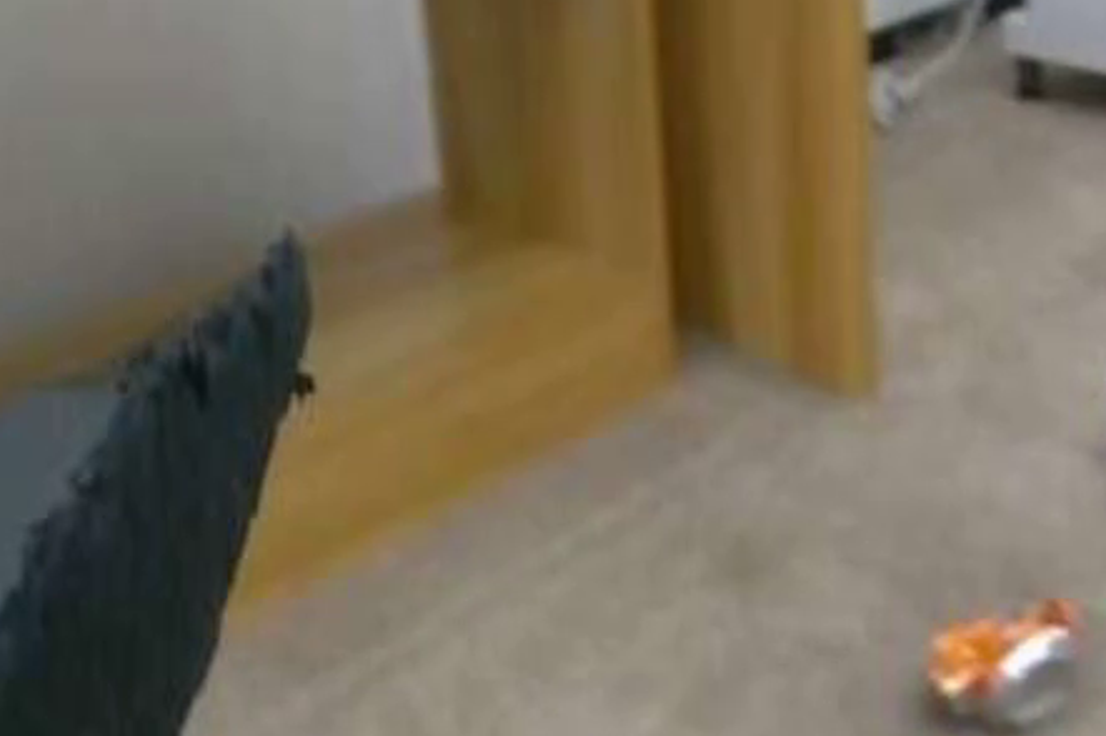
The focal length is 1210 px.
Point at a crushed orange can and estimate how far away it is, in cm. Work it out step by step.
Pixel: (1004, 669)
Opposite edges: (933, 690), (1071, 655)
Span in pixels = √((1071 - 933)² + (690 - 655)²) = 142 px
Physical span ≈ 8.2 cm
Distance = focal length · physical span / span in pixels = 1210 · 8.2 / 142 = 69.9 cm
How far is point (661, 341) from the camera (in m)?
1.15
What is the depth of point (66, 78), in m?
1.21
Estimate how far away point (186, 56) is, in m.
1.29
